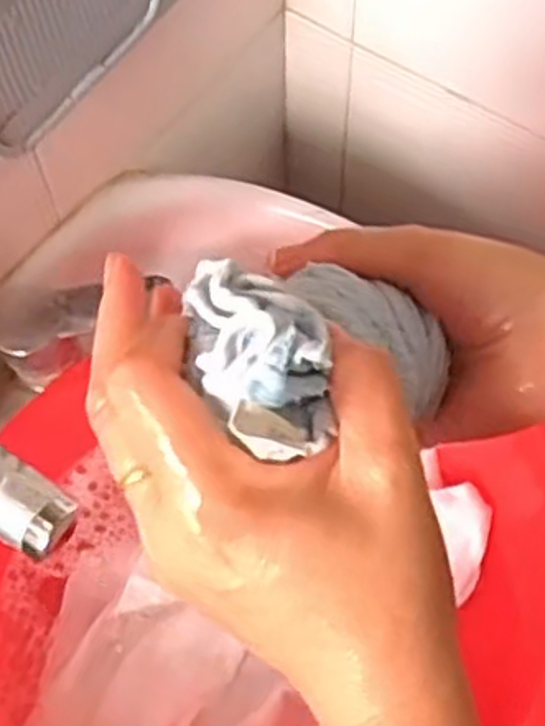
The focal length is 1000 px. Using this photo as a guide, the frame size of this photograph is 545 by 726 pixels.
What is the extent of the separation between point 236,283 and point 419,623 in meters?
0.11

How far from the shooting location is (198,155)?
32.19 inches

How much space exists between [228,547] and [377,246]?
14.0 centimetres

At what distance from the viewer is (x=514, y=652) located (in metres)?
0.54

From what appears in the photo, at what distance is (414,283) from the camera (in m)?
0.36

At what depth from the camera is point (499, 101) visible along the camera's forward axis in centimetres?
69.6

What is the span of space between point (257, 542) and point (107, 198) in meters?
0.42

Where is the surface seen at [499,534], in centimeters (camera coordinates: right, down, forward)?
(13.2, 9.9, 57.8)

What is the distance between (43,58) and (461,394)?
0.832 feet

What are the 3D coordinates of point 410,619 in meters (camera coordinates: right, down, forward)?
(0.038, 0.069, 0.273)

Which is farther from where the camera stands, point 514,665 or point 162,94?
point 162,94

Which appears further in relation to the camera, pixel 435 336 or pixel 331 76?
pixel 331 76

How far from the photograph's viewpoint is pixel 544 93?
0.67m

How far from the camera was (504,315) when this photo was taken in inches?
14.10

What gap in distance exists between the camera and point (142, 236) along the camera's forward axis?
653 millimetres

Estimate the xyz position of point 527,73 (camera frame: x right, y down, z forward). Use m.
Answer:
(0.173, -0.196, 0.665)

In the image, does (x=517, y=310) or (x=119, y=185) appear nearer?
(x=517, y=310)

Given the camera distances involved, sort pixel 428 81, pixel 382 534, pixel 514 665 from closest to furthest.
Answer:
pixel 382 534 < pixel 514 665 < pixel 428 81

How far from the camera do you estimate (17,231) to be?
1.977ft

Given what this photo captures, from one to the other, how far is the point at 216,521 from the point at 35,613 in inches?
13.20

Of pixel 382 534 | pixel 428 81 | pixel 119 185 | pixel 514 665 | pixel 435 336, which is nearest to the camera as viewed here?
pixel 382 534

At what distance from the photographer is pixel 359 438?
10.90 inches
